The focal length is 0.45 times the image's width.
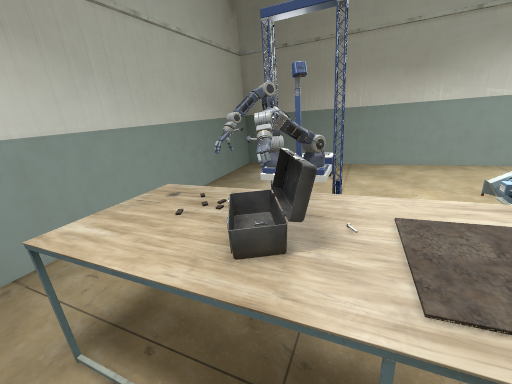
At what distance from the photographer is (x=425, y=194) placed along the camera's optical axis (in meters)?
3.342

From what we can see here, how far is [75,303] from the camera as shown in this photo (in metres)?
1.825

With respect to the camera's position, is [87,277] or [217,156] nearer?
[87,277]

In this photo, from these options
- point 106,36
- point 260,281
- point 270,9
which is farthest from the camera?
point 106,36

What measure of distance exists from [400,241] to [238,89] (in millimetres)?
5550

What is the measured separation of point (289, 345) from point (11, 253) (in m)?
2.527

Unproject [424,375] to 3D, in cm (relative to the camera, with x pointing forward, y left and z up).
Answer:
(116.0, -81.9, -89.2)

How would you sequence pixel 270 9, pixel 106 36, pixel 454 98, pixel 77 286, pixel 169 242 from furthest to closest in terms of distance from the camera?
pixel 454 98 > pixel 106 36 > pixel 77 286 > pixel 270 9 > pixel 169 242

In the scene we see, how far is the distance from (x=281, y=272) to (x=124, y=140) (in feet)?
10.012

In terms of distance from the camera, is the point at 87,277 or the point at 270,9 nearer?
the point at 270,9

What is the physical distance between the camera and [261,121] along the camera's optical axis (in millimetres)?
1014

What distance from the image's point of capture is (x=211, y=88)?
470.9cm

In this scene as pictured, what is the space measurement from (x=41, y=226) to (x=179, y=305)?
1.725 meters

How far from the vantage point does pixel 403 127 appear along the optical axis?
476.7cm

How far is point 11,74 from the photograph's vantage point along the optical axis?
6.808ft

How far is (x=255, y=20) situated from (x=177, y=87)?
2793 mm

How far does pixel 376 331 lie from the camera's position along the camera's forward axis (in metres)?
0.543

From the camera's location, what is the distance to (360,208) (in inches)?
46.78

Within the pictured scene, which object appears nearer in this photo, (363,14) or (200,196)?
(200,196)

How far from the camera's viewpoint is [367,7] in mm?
4407

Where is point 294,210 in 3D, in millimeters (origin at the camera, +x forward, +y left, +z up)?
(804, -130, -62)

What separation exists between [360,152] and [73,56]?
198.58 inches

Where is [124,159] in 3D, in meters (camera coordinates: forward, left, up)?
(3.089, 1.702, 0.421)
